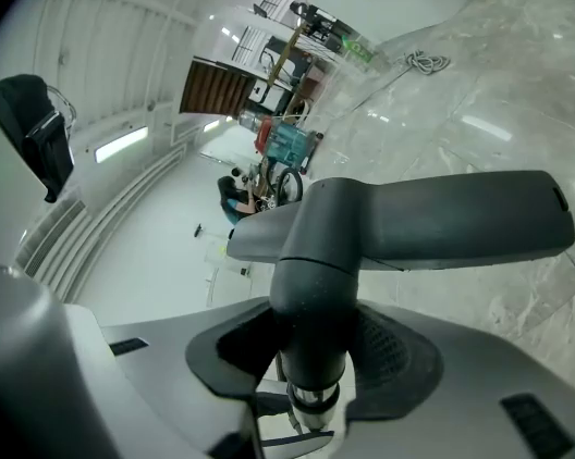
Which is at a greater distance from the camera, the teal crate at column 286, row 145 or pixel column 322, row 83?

pixel column 322, row 83

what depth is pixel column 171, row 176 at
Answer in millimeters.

3390 millimeters

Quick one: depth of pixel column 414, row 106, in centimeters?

32 centimeters

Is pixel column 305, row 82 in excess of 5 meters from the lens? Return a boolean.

false

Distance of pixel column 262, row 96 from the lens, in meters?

3.14 meters

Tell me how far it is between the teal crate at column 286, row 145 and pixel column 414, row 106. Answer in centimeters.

86 centimeters

